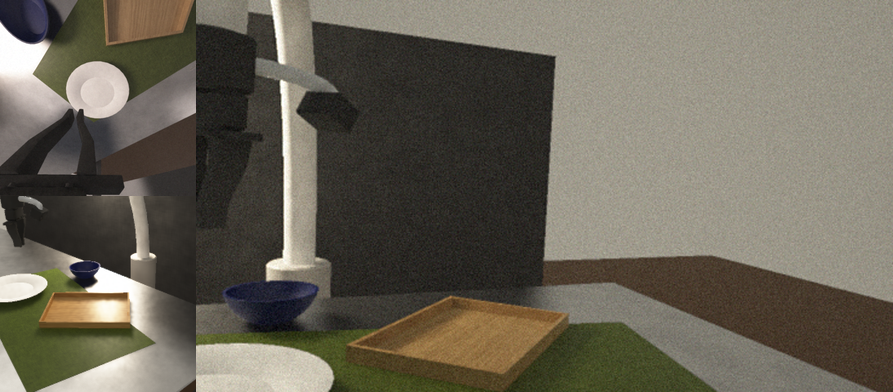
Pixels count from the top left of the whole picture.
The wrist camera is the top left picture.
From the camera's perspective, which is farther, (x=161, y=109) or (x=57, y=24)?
(x=161, y=109)

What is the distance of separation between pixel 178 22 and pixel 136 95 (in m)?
0.182

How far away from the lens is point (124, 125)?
319 mm

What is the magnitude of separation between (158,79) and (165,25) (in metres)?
0.122

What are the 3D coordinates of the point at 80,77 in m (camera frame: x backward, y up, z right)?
(-0.206, 0.061, -0.052)

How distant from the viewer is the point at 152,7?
0.461ft

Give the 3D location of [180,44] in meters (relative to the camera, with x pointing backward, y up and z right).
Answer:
(-0.170, 0.128, 0.199)

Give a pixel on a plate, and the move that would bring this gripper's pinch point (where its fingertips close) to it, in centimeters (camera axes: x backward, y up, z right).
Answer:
[97,89], offset (-11.5, 5.3, 3.4)

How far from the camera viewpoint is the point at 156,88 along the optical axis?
0.744ft

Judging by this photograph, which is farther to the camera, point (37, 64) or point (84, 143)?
point (37, 64)

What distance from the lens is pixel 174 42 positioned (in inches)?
6.64

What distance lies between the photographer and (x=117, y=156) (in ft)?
7.411

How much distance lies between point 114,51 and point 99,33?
54 mm

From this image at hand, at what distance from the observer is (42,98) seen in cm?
26.1

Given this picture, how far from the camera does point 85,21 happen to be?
156 millimetres

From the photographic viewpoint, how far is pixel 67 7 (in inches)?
5.79

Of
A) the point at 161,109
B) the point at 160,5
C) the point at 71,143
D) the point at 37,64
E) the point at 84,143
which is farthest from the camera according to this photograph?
the point at 71,143

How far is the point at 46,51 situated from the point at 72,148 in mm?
498

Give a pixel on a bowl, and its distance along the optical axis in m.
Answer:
(25, 20), 0.155 m
